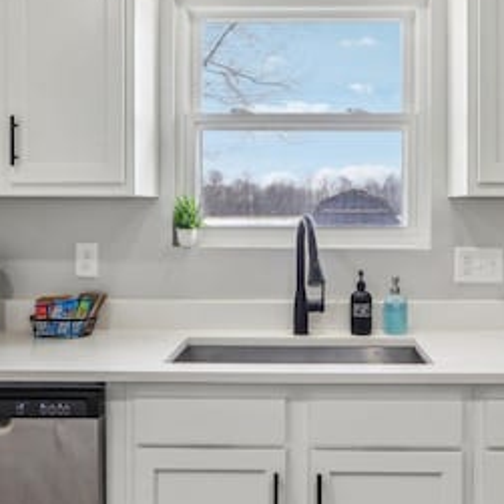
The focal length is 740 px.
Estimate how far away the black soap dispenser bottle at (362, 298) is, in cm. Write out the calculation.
Edges: (361, 269), (361, 335)
Physical size ≈ 22.8 cm
Apparent size = 335 - 269 = 66 px
Distance from the camera = focal length × physical size / apparent size = 740 × 22.8 / 66 = 255.6 cm
